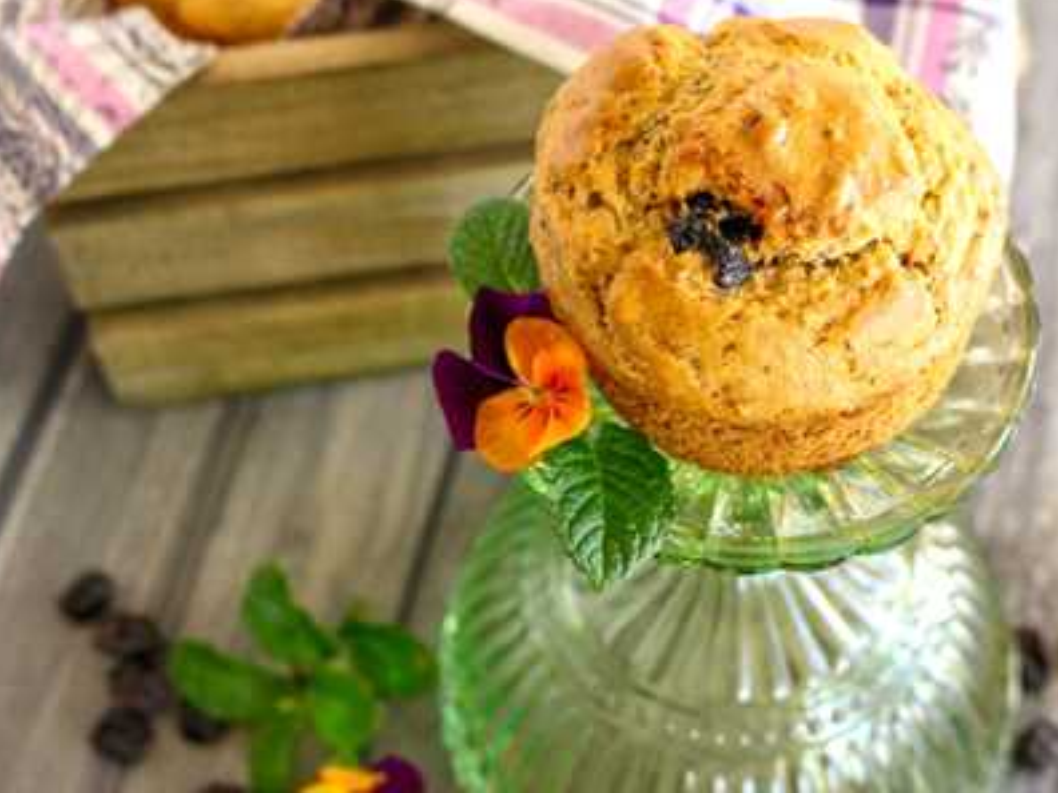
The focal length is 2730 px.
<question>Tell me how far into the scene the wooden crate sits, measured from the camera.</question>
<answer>around 0.589 m</answer>
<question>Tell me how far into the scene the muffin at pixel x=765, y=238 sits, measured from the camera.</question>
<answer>around 0.420 m</answer>
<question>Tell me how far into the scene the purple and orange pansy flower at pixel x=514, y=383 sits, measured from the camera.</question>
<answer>around 0.447 m</answer>
